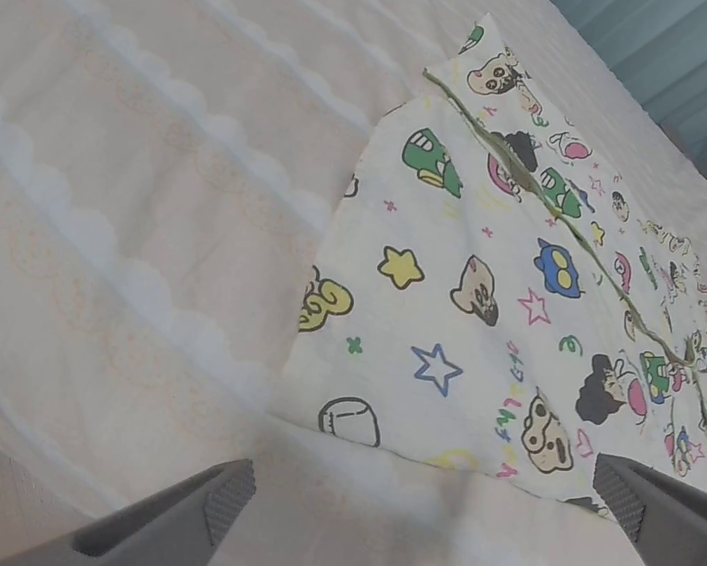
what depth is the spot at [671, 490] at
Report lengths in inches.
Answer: approx. 2.0 inches
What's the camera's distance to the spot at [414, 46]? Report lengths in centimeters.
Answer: approx. 28.5 centimeters
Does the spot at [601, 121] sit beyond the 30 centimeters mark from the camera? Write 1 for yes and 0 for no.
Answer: 1
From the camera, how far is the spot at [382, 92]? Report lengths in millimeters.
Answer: approx. 237 millimeters
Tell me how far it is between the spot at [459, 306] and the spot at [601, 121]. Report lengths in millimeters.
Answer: approx. 602 millimeters
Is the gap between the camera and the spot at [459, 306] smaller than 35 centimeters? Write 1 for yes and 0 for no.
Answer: 1
